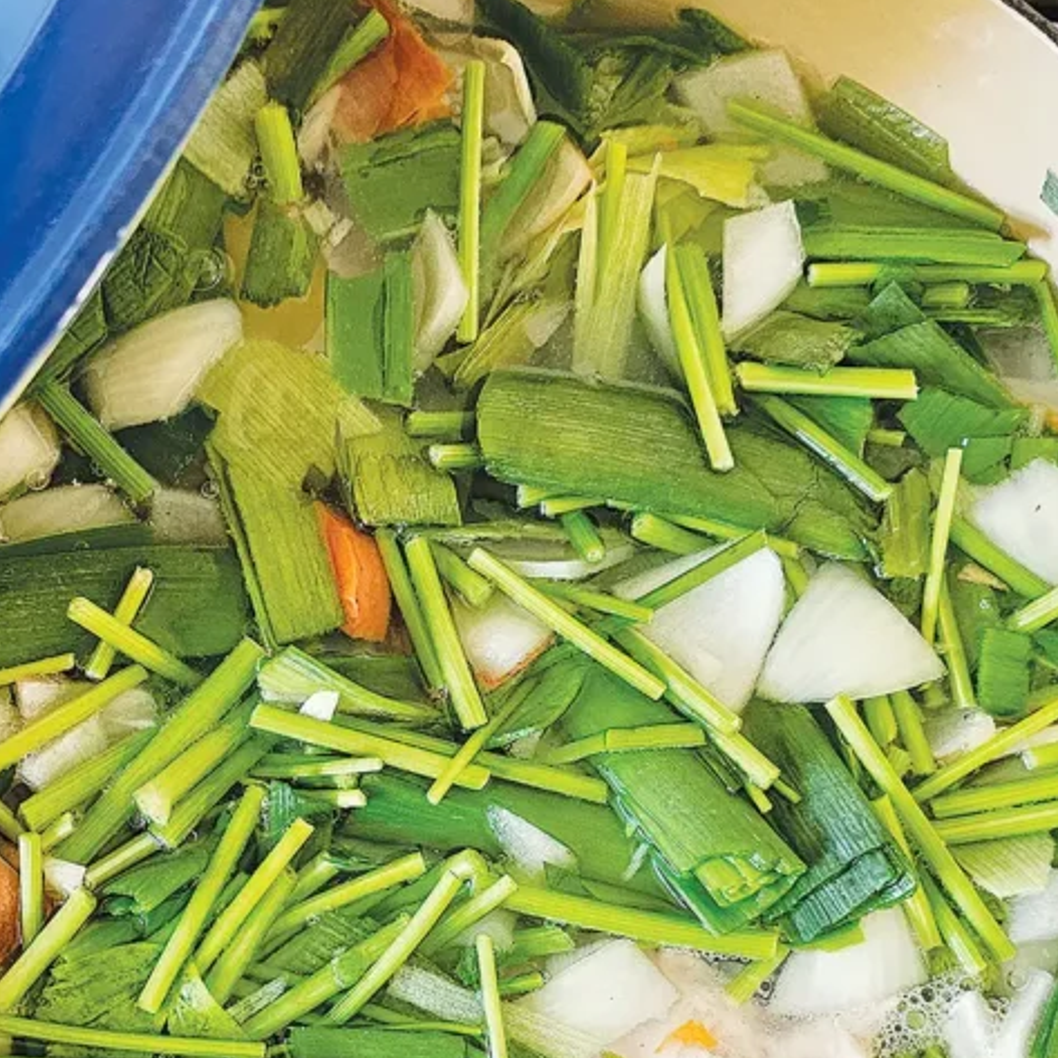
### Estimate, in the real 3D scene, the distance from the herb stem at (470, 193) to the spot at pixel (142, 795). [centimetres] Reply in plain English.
Around 11.9 cm, point to point.

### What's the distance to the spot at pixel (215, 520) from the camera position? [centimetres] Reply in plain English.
About 40.6 cm.

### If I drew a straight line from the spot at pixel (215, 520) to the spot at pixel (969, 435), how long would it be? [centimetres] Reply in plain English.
approx 13.5 cm

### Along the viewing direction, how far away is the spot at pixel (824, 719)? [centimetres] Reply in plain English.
I'd estimate 40.2 cm.

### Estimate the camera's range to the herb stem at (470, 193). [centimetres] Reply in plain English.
39.8 cm or so.

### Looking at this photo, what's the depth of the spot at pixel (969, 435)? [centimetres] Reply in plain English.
Its depth is about 40.7 cm.

